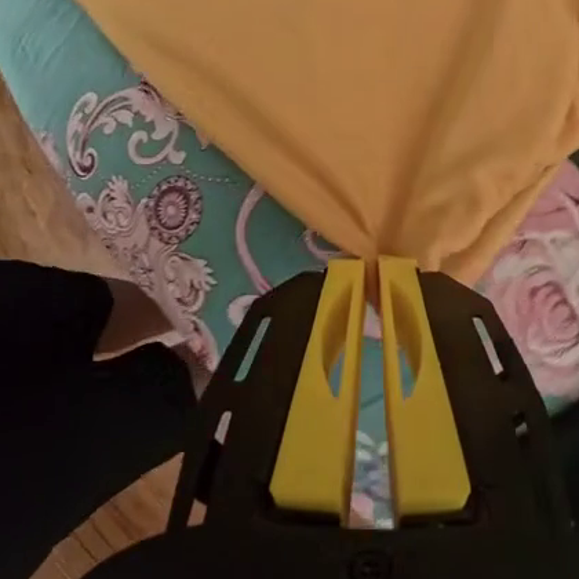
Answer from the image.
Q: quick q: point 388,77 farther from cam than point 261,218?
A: No.
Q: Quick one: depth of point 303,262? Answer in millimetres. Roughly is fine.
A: Around 216 mm.
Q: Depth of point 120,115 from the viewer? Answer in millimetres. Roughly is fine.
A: Around 272 mm.
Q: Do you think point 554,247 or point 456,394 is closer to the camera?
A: Point 456,394.
